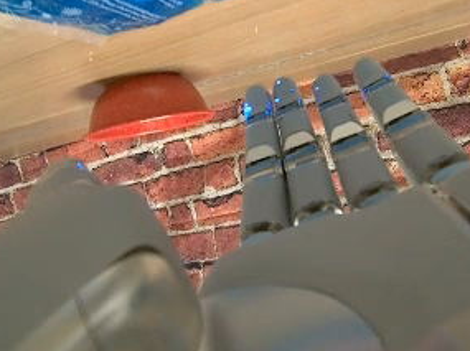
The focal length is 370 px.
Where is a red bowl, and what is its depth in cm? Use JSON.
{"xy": [149, 102], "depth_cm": 40.2}
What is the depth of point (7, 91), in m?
0.372
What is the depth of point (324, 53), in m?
0.543
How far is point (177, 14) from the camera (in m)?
0.239
